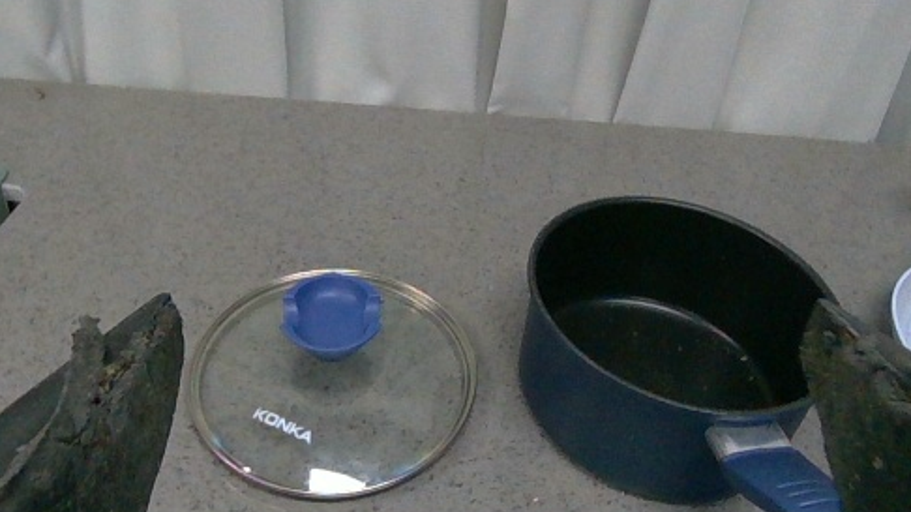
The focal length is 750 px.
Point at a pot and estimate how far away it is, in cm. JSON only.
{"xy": [668, 310], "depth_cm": 50.2}
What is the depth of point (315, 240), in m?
0.56
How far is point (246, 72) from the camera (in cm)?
72.2
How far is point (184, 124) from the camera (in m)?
0.68
